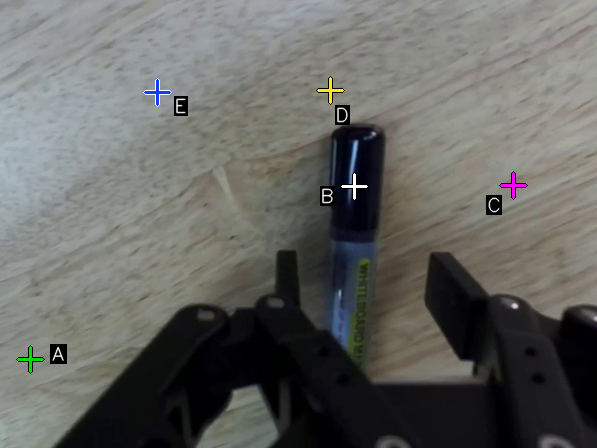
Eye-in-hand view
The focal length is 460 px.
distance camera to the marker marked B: 15.5 cm
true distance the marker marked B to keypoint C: 6.6 cm
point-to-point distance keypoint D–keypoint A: 15.8 cm
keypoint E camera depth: 15.6 cm
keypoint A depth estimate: 18.1 cm
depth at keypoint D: 16.0 cm
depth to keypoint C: 17.7 cm
